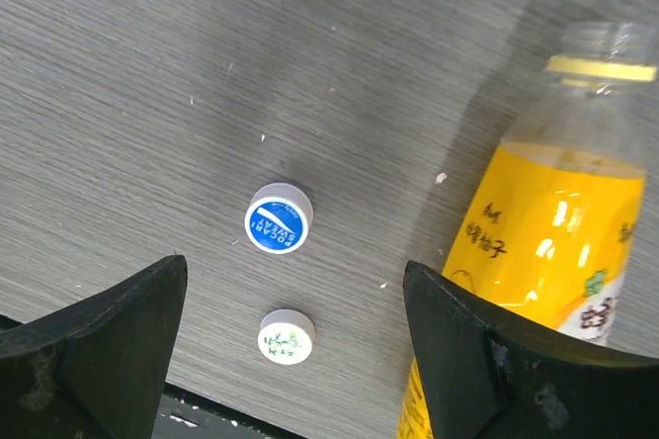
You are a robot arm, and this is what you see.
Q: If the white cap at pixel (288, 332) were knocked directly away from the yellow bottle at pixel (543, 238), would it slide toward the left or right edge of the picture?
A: left
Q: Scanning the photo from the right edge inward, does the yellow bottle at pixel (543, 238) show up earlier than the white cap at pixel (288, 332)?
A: yes
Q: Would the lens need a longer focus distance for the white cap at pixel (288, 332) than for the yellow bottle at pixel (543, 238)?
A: yes
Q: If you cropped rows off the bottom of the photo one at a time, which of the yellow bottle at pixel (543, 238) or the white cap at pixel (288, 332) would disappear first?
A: the white cap
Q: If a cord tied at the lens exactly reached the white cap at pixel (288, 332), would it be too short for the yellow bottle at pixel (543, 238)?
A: no
